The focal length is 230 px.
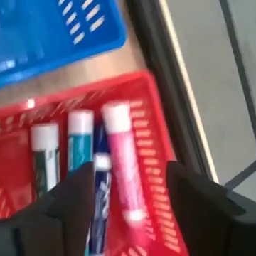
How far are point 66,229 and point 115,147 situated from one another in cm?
10.4

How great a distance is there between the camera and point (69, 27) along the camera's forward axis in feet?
0.536

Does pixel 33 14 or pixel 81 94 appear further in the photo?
pixel 33 14

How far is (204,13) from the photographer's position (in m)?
1.471

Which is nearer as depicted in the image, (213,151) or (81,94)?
(81,94)

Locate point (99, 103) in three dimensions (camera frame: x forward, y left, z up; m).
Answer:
(0.168, 0.021, 0.018)

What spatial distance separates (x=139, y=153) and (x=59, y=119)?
0.209 feet

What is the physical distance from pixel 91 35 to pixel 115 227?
0.494 feet

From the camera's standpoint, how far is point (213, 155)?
1.524 meters

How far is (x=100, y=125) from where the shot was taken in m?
0.168

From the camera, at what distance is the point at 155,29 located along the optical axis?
195mm

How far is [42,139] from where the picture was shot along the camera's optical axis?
0.146 meters

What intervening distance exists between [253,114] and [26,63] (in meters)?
1.858

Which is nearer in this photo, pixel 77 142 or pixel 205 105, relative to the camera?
pixel 77 142

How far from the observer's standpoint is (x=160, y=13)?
0.198m

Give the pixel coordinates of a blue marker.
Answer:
[99, 203]

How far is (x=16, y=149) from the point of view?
15.0 cm

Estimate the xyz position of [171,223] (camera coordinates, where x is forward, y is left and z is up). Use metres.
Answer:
(0.173, -0.032, -0.070)
